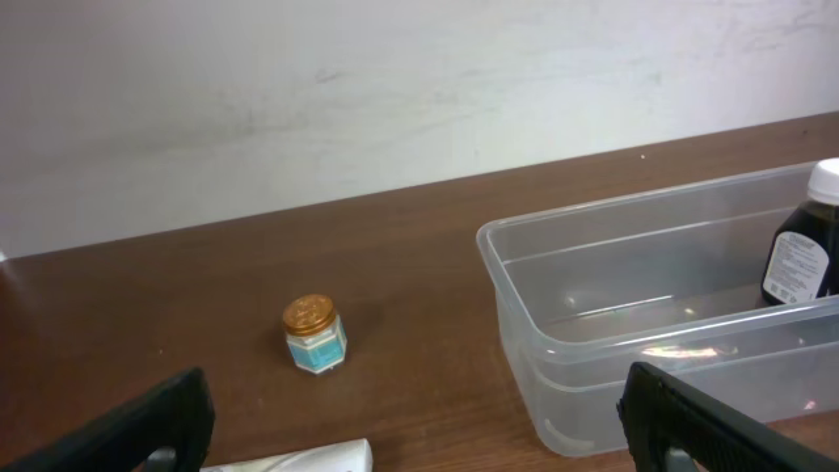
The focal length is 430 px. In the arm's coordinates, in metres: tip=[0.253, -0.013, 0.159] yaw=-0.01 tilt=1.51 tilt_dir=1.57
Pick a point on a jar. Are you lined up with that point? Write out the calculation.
Jar: at (316, 338)
Where the gripper would land if lowered straight down: below the picture
Error right in the picture: about -0.097 m
Error up in the picture: about 0.170 m
Picture right, in the arm's axes = (cos(yaw), sin(yaw)) = (cos(-0.01), sin(-0.01)) = (1.000, -0.010)
Picture up, in the arm's axes = (-sin(yaw), cos(yaw)) = (0.010, 1.000)
Move = error right * picture right + error up * picture up = -0.097 * (1.000, -0.010) + 0.170 * (0.010, 1.000) = (-0.095, 0.171) m
Goal = tip + move = (0.253, -0.013) + (-0.095, 0.171) = (0.158, 0.158) m
Distance to move = sqrt((-0.095)^2 + 0.171^2) = 0.196 m
Lined up (within 0.02 m)? 0.196 >= 0.02, so no
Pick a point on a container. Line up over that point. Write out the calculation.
Container: at (627, 273)
Where the gripper would land if lowered straight down: below the picture
Error right in the picture: about 0.145 m
Error up in the picture: about 0.211 m
Picture right, in the arm's axes = (cos(yaw), sin(yaw)) = (cos(-0.01), sin(-0.01)) = (1.000, -0.010)
Picture up, in the arm's axes = (-sin(yaw), cos(yaw)) = (0.010, 1.000)
Move = error right * picture right + error up * picture up = 0.145 * (1.000, -0.010) + 0.211 * (0.010, 1.000) = (0.147, 0.210) m
Goal = tip + move = (0.253, -0.013) + (0.147, 0.210) = (0.400, 0.197) m
Distance to move = sqrt(0.147^2 + 0.210^2) = 0.256 m
Lined up before the move (within 0.02 m)? 0.256 >= 0.02, so no
